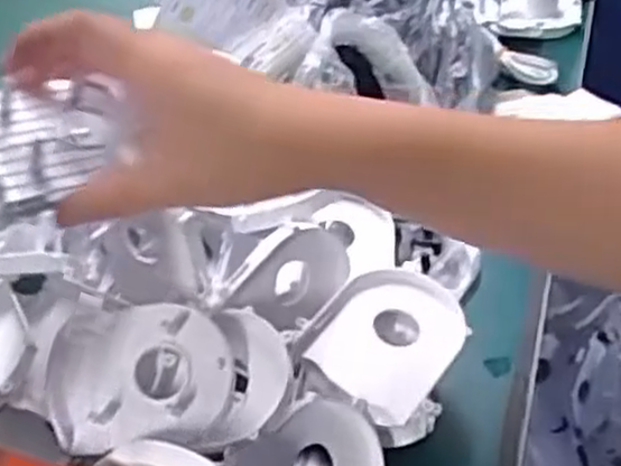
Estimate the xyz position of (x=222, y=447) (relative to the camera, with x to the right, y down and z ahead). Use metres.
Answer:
(-0.039, 0.093, 0.370)

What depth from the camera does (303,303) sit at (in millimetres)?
443

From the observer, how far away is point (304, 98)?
1.102 feet

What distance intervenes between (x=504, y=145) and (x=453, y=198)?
0.110 ft

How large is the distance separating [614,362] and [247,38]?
0.43m

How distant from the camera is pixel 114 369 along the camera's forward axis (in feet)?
1.26

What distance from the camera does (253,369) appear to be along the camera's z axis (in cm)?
39.9

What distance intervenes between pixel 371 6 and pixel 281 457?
33.4 centimetres

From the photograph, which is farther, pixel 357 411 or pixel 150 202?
pixel 357 411

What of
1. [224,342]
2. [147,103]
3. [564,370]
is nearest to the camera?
[147,103]

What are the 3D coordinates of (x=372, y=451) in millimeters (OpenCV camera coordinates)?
(28, 102, 410)

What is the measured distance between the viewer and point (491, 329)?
1.552 ft

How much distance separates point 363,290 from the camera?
17.67 inches

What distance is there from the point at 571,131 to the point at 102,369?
0.768ft

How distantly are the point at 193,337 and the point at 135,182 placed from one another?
9.6 centimetres

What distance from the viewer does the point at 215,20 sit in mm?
568

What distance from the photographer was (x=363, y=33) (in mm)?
585

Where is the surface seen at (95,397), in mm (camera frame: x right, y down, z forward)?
(-97, 74, 376)

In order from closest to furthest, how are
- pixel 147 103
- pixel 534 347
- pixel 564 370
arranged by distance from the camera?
1. pixel 147 103
2. pixel 534 347
3. pixel 564 370

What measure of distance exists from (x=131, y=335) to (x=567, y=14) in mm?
497

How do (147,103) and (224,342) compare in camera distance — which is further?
(224,342)

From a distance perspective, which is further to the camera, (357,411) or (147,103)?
(357,411)

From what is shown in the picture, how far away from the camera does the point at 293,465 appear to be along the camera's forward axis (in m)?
0.40
